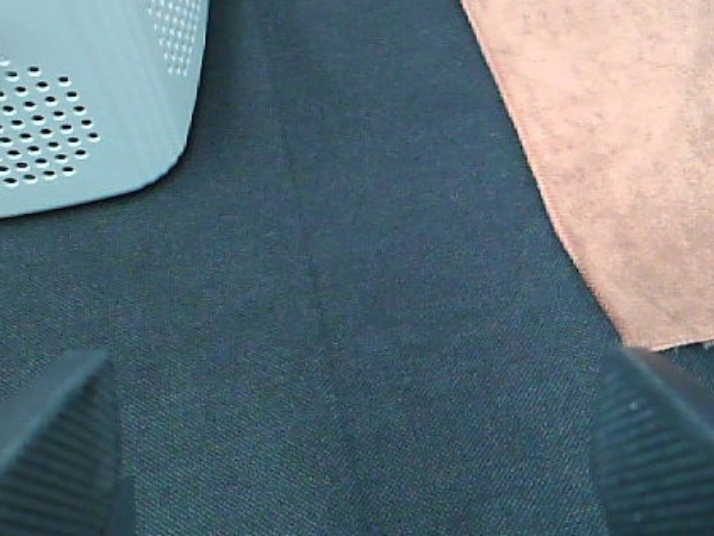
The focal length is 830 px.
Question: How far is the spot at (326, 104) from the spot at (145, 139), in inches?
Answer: About 4.5 inches, straight-line.

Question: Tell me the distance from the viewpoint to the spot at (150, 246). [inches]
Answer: That's 17.8 inches.

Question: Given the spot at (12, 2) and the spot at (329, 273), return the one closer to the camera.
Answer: It looks like the spot at (12, 2) is nearer.

